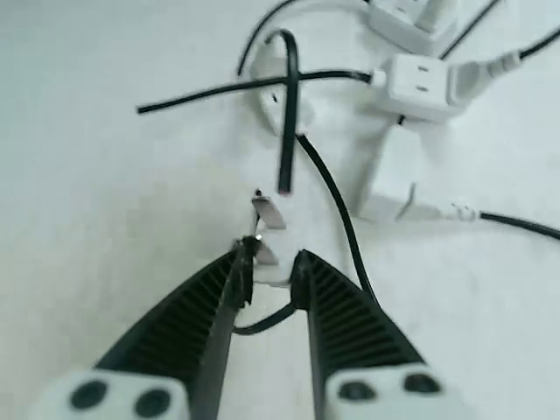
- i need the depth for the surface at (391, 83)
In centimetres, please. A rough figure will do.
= 22
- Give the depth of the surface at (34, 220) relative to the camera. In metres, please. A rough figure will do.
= 0.28
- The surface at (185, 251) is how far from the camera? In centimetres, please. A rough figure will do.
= 25
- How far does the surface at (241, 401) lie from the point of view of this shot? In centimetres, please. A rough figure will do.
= 21
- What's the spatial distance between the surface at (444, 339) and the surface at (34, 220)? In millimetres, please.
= 273
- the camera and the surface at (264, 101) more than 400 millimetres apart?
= No.
